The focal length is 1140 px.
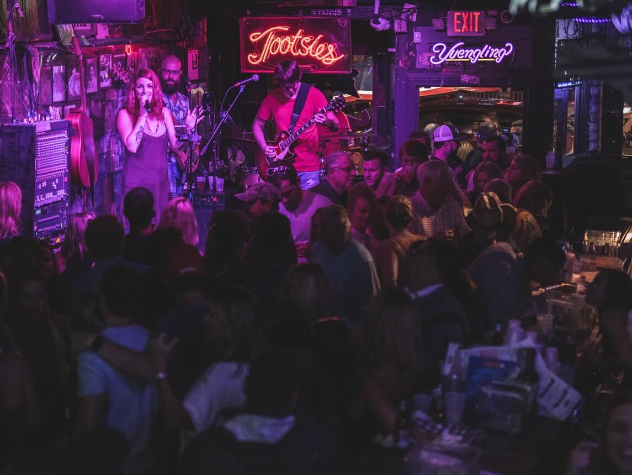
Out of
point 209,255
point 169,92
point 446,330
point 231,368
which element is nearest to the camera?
point 231,368

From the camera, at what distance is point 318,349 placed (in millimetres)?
4353

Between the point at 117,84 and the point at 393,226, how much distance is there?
4.64 metres

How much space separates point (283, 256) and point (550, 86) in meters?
7.97

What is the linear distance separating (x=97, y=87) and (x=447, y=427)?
6.58m

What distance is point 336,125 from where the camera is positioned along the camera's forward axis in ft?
40.4

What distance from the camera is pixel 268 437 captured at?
11.4 ft

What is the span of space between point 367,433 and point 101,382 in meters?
1.05

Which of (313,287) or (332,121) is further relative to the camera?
(332,121)

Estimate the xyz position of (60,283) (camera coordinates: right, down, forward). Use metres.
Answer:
(-1.29, 0.23, 5.75)

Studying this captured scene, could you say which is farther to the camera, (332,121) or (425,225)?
(332,121)

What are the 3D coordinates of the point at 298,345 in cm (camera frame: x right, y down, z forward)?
(-7, 43, 460)

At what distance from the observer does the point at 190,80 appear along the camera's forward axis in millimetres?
12377

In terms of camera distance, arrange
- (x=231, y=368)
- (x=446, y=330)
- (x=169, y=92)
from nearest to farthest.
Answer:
(x=231, y=368), (x=446, y=330), (x=169, y=92)

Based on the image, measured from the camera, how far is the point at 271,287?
550 centimetres

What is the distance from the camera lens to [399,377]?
14.7 ft

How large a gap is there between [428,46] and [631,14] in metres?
7.03

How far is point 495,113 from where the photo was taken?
15.9 metres

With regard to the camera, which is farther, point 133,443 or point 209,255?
point 209,255

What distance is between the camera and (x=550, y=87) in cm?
1309

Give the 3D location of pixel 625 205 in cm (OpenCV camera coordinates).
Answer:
(360, -38, 1343)

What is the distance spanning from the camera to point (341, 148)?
1268cm

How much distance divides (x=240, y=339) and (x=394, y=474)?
2.43 ft
